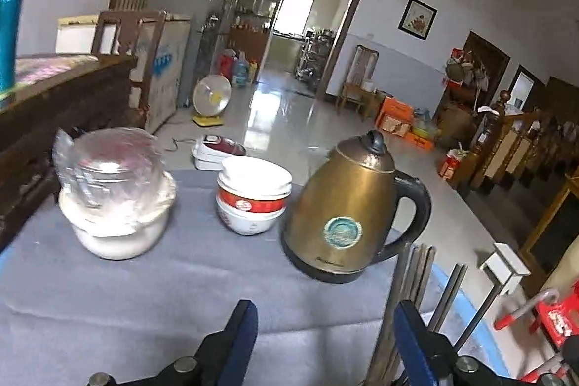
Shove the plastic-covered jar toward the brass kettle: does it go left or right in this picture?
Answer: right
If the camera pans steadily, which direction, left or right, makes the plastic-covered jar drop out of view soonest?
Answer: right
